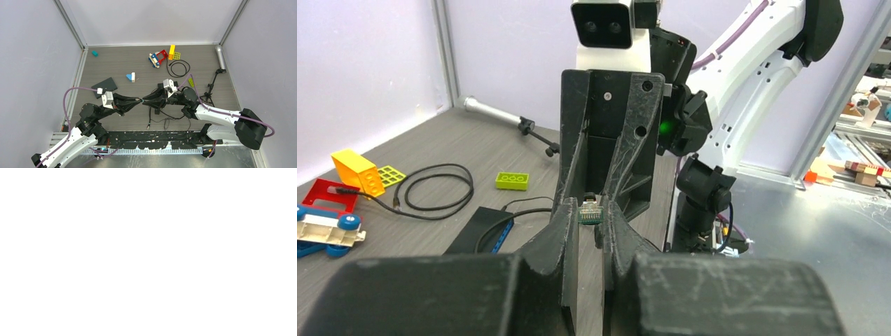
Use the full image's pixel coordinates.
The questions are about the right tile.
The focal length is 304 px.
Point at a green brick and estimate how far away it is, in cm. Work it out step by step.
Pixel: (511, 180)
Edge pixels: (495, 180), (528, 182)
Span in the image = √((528 - 495)² + (182 - 180)²) = 33 px
Real span ≈ 6.8 cm
Distance = focal length · real span / span in the image = 304 · 6.8 / 33 = 62.6 cm
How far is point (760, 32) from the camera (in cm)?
36.2
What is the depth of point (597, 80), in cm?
22.2
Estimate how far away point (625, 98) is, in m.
0.219
